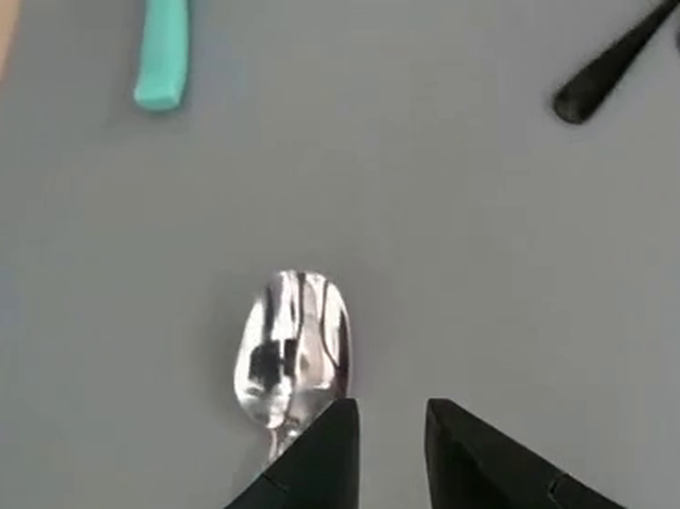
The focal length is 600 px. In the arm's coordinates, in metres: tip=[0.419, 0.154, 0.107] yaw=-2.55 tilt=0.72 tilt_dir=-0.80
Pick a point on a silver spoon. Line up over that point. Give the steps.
Silver spoon: at (295, 360)
Where the gripper would land: (424, 481)
Error right in the image ≈ -0.042 m
Error up in the image ≈ 0.040 m
Image right, in the arm's axes = (cos(yaw), sin(yaw)) = (cos(-2.55), sin(-2.55)) = (-0.830, -0.558)
Image up, in the arm's axes = (-sin(yaw), cos(yaw)) = (0.558, -0.830)
Move = error right * image right + error up * image up = -0.042 * (-0.830, -0.558) + 0.040 * (0.558, -0.830) = (0.057, -0.010) m
Target = tip + move = (0.419, 0.154) + (0.057, -0.010) = (0.476, 0.144) m
Length of the move = sqrt(0.057^2 + (-0.010)^2) = 0.058 m
Already lined up (within 0.02 m)? 0.058 >= 0.02, so no
